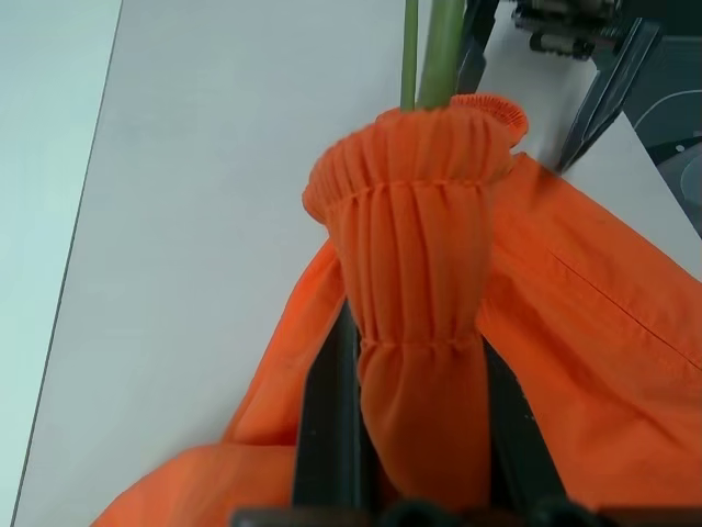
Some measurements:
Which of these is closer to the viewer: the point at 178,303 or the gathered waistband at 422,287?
the gathered waistband at 422,287
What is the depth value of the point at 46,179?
31.9 cm
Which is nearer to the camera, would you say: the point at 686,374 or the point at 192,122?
the point at 686,374
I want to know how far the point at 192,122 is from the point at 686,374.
32.8 cm
